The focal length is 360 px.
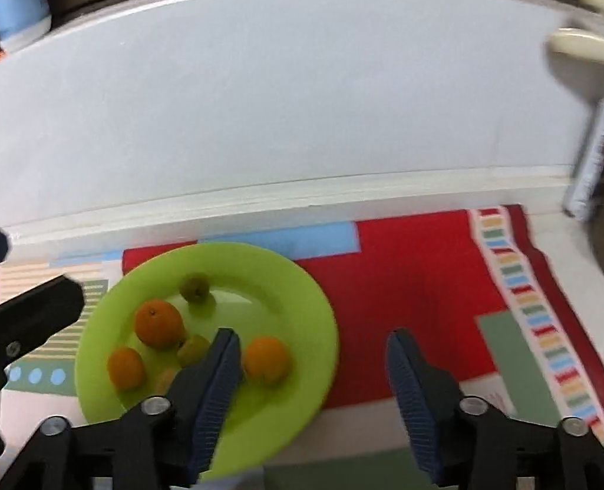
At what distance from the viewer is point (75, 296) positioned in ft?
0.35

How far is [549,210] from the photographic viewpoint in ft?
1.21

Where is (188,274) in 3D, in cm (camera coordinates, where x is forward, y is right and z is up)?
(30.4, -9.8, -2.6)

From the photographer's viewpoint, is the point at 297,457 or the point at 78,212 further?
the point at 78,212

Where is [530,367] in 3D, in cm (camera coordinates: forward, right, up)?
(23.9, 18.3, -10.0)

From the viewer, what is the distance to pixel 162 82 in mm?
259

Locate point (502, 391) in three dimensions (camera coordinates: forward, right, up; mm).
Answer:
(229, 150, -112)

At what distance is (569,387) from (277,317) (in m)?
0.25

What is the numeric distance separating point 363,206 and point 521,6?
247 mm

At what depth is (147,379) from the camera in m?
0.25

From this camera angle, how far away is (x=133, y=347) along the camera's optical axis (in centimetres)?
27.6

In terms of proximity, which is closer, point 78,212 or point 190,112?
point 190,112

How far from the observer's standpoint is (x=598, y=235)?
0.995ft

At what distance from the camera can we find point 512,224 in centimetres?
34.0

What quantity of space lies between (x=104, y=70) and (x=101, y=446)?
28.4 cm

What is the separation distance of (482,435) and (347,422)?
18.5 centimetres

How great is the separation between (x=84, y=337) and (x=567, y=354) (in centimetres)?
41.7

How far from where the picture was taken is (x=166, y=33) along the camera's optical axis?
23.1 cm

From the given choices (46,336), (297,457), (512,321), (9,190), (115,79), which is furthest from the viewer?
(9,190)

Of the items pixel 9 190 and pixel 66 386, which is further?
pixel 9 190

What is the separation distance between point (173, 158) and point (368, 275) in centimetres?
20.6

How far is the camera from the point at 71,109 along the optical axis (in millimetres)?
259

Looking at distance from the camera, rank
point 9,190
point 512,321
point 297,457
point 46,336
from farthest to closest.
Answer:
1. point 9,190
2. point 512,321
3. point 297,457
4. point 46,336
